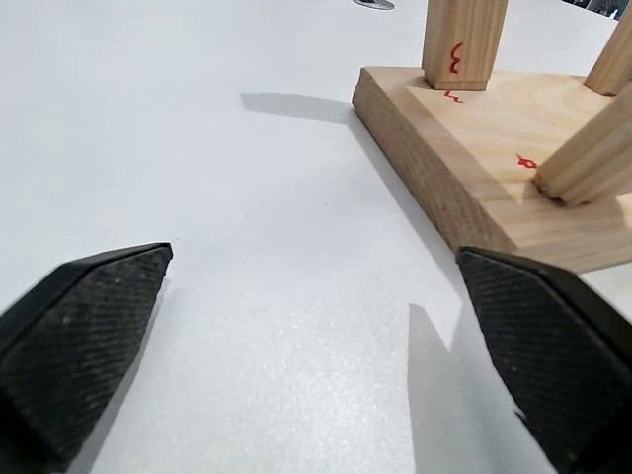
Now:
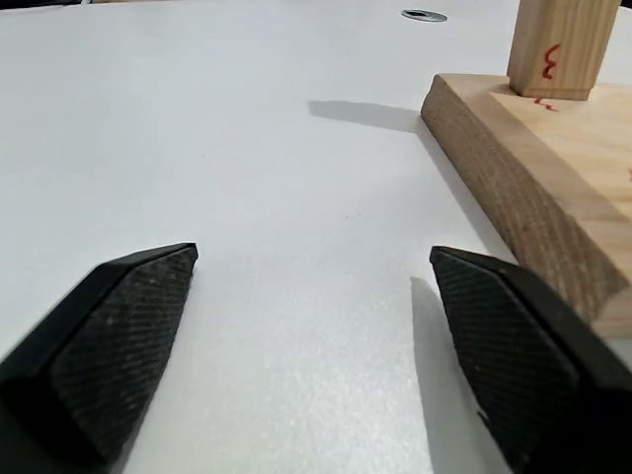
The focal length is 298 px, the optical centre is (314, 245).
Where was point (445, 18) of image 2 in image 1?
[393, 6]
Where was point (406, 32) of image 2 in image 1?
[357, 18]
